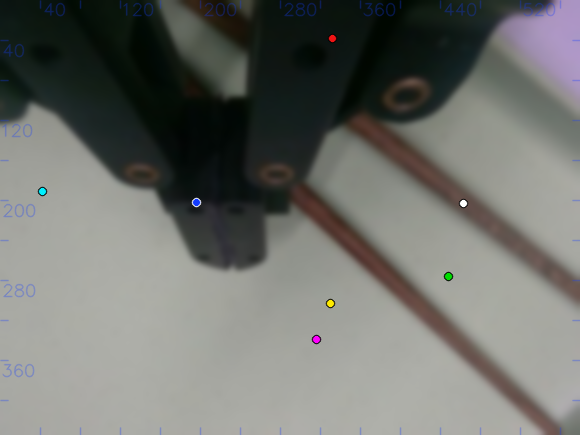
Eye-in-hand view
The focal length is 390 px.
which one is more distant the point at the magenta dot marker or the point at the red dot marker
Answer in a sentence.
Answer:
That would be the point at the magenta dot marker.
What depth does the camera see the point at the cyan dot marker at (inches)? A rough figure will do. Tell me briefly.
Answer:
4 in or so.
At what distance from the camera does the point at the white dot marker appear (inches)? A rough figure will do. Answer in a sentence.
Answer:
It's roughly 4 in from the lens.
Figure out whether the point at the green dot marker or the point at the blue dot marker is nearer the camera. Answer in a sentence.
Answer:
The point at the blue dot marker is nearer the lens.
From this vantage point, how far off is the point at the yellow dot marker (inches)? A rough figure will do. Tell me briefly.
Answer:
Estimated at 5 in.
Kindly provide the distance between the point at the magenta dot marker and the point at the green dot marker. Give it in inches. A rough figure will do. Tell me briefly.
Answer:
Roughly 2 in.
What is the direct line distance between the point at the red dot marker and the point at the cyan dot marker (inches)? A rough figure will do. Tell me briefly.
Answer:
Roughly 4 in in a straight line.
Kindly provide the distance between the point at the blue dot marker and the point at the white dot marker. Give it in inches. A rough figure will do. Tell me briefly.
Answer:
3 in
